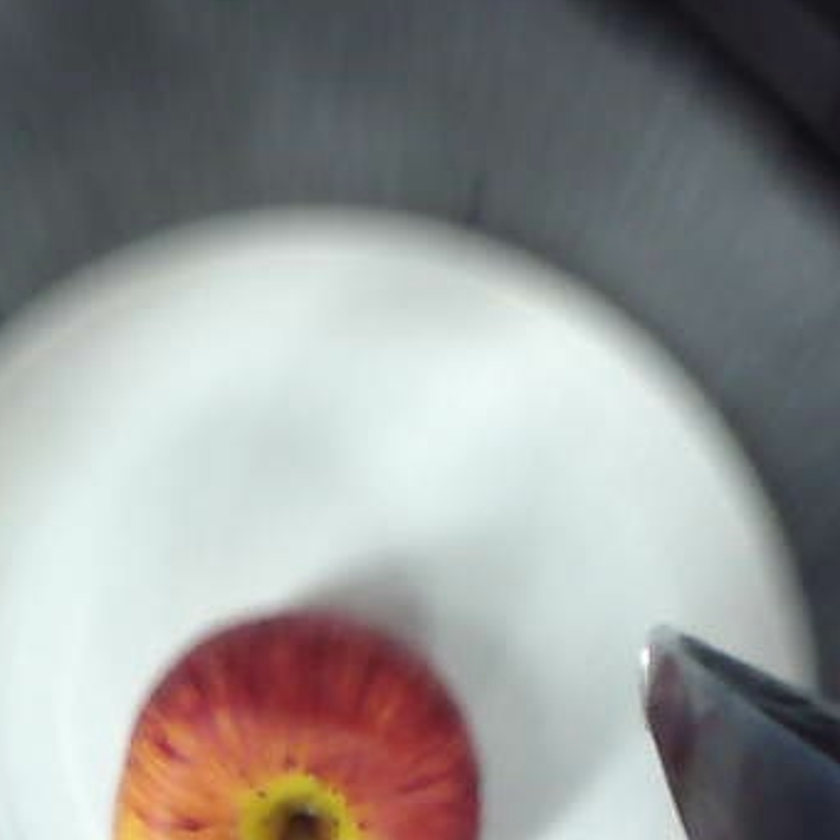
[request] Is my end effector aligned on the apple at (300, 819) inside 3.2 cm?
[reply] no
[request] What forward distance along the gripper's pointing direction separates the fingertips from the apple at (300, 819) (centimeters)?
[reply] The apple at (300, 819) is 3.6 cm ahead.
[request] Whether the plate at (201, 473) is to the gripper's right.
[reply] no
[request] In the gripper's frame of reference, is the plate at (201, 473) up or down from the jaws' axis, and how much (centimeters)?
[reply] Move 2.5 cm down.
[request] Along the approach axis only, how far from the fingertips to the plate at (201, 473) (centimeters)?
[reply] It's 11.7 cm.
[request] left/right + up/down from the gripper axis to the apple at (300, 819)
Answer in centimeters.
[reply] The gripper should go 0.5 cm right and 5.3 cm down.
